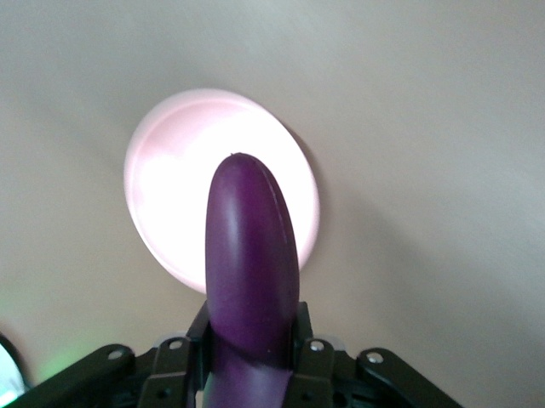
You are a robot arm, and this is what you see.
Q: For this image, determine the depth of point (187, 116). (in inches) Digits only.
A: 12.6
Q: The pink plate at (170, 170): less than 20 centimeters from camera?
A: no
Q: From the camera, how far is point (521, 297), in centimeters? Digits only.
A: 28.8
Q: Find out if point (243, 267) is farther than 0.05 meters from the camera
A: yes
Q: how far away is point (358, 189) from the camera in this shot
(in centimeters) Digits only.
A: 30.4
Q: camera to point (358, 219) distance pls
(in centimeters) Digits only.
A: 31.1
